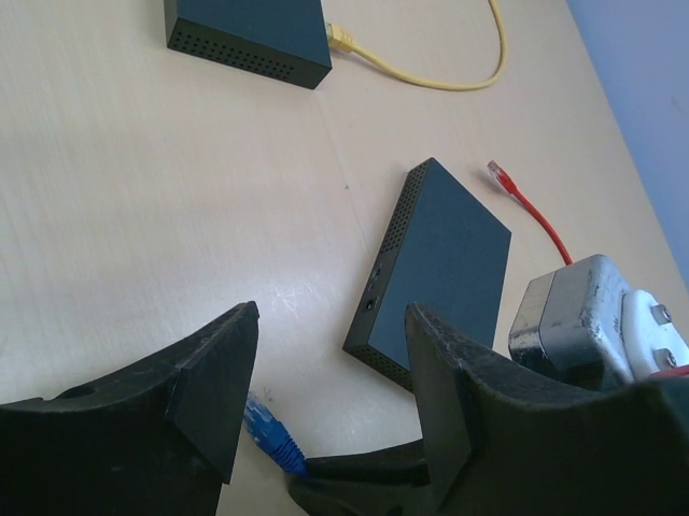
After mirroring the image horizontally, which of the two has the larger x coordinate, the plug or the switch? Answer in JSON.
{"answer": "the plug"}

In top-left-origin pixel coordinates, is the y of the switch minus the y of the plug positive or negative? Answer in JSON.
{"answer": "negative"}

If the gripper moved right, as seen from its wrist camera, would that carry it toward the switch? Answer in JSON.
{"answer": "yes"}

